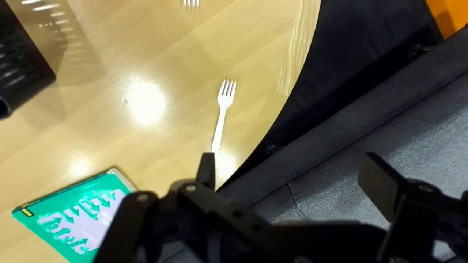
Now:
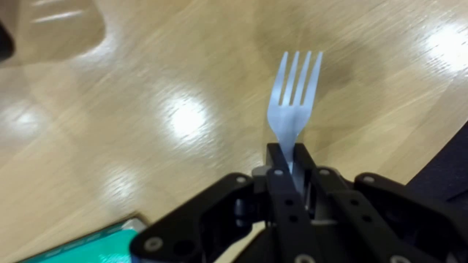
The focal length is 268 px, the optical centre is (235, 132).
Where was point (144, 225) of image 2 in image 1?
[120, 173]
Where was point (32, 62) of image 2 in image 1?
[63, 86]
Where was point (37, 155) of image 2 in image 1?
[59, 132]
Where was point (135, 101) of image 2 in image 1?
[116, 106]
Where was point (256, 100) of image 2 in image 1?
[178, 107]
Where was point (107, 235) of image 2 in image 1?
[97, 178]
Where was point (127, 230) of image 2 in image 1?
[109, 174]
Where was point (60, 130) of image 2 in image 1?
[74, 119]
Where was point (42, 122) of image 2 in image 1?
[65, 115]
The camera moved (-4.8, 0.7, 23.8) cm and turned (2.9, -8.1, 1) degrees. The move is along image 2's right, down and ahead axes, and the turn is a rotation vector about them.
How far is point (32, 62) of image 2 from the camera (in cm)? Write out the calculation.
Same point in image 1: (63, 86)
Lens distortion: small
Corrected for the turn = (63, 86) rotated by (-2.9, 8.1, -1) degrees = (113, 105)
Parallax in x = 113 - 32 = 81 px
Pixels from centre = 113 - 235 = -122 px
Depth = (focal length * move right - pixels from centre * move ahead) / parallax = (268 * (-4.8) - (-122) * 23.8) / 81 = (-1286.4 - (-2903.6)) / 81 = 1617.2 / 81 = 20.0 cm
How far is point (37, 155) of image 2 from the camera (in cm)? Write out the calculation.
Same point in image 1: (59, 132)
Lens distortion: small
Corrected for the turn = (59, 132) rotated by (-2.9, 8.1, -1) degrees = (109, 148)
Parallax in x = 109 - 37 = 72 px
Pixels from centre = 109 - 235 = -126 px
Depth = (focal length * move right - pixels from centre * move ahead) / parallax = (268 * (-4.8) - (-126) * 23.8) / 72 = (-1286.4 - (-2998.8)) / 72 = 1712.4 / 72 = 23.8 cm
